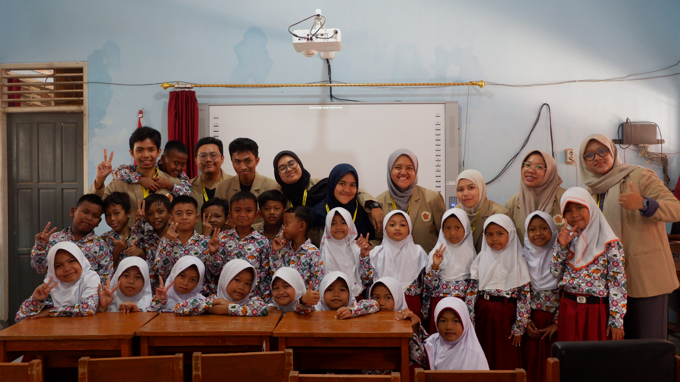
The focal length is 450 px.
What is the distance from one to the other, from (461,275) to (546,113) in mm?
2595

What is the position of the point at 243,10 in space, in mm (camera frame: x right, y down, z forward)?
(-972, -1821, 4484)

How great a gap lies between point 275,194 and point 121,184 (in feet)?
3.67

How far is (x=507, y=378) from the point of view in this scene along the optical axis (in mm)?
1521

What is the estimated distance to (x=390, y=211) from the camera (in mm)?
2986

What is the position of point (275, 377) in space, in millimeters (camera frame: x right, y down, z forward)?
(-236, 679, 1625)

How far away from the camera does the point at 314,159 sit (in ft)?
14.5

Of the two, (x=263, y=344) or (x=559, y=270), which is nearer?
(x=263, y=344)

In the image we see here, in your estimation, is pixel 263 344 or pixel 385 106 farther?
pixel 385 106

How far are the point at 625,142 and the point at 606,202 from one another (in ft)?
7.07

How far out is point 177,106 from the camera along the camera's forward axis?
4.32 meters

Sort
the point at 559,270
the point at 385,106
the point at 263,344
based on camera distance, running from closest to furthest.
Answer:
the point at 263,344 → the point at 559,270 → the point at 385,106

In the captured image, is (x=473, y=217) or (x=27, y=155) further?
(x=27, y=155)

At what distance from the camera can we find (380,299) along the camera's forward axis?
2418 millimetres

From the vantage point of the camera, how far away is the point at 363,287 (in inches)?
107

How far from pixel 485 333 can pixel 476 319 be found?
93 millimetres

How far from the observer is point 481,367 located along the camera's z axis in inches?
85.3

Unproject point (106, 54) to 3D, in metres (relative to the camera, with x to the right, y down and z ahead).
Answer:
(-2.35, -1.38, 4.48)

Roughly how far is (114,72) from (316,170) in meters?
2.26

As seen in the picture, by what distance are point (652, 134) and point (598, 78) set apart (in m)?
0.74

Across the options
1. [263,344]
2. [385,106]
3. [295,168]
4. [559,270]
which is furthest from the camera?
[385,106]

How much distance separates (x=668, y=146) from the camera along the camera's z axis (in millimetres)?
4383

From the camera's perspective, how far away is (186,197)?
273 cm
